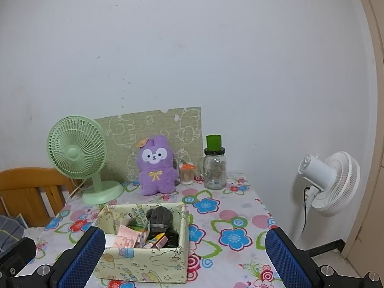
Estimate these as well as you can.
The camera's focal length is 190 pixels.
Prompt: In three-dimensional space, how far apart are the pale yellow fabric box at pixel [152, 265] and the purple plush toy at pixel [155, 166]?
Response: 412 millimeters

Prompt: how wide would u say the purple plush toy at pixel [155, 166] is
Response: 127 millimeters

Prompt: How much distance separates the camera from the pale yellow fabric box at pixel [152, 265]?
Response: 307 millimeters

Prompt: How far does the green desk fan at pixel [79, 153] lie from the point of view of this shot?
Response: 532 millimeters

